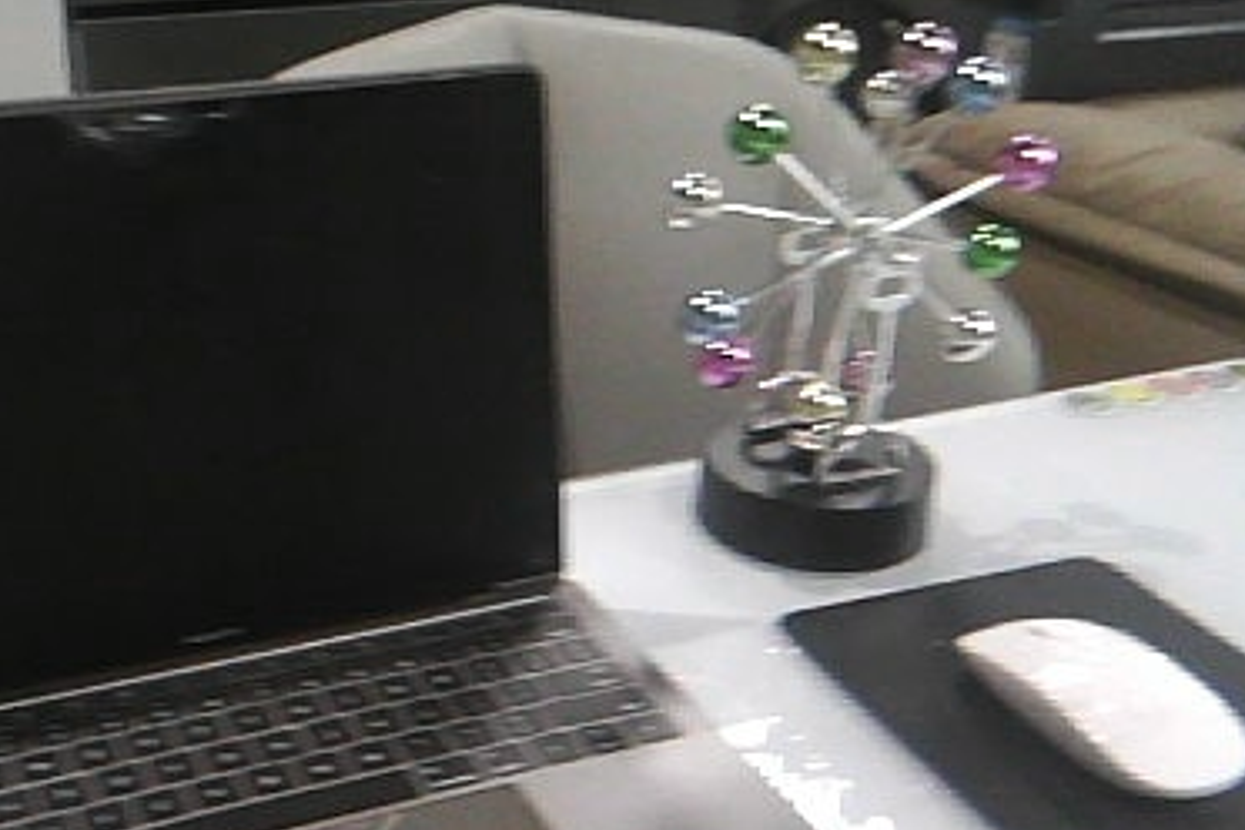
**Question:** To shift the view from the white mouse toward the laptop, should the camera pan right or left?
**Answer:** Left

**Question:** If this photo were flipped vertically, top to bottom, would the white mouse be on the left or right side of the laptop?
**Answer:** Right

**Question:** If fog creeps into the image from the top edge, which of the white mouse or the laptop is swallowed first?
**Answer:** The laptop

